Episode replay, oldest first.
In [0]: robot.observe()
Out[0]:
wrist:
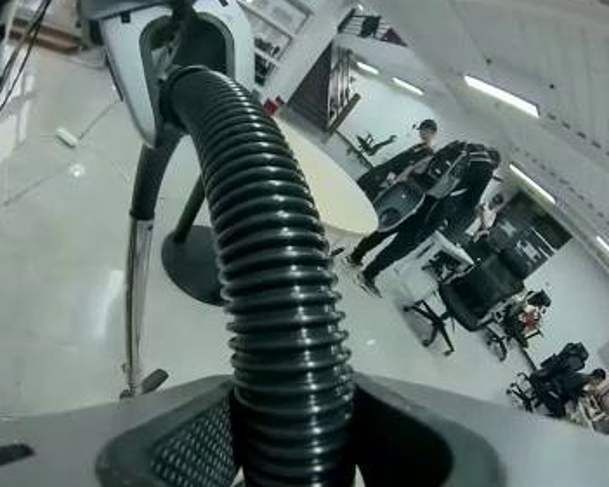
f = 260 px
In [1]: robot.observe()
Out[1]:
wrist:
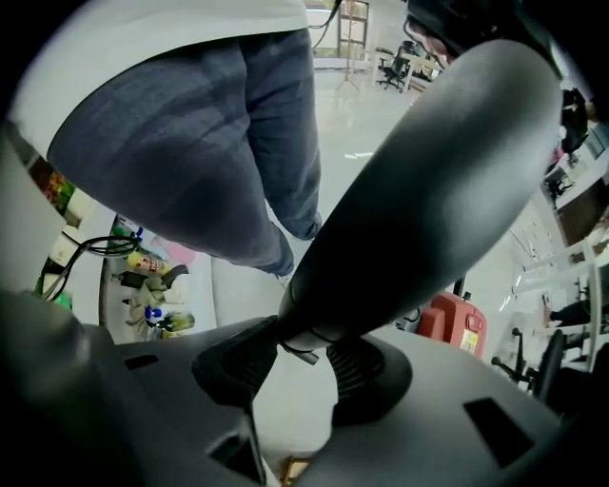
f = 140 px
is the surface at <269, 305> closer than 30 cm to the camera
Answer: Nope.
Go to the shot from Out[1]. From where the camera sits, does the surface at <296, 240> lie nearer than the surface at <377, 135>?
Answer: Yep.
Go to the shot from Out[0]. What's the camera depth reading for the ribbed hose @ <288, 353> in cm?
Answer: 8
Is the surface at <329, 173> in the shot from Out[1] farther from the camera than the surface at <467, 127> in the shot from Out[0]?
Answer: Nope.
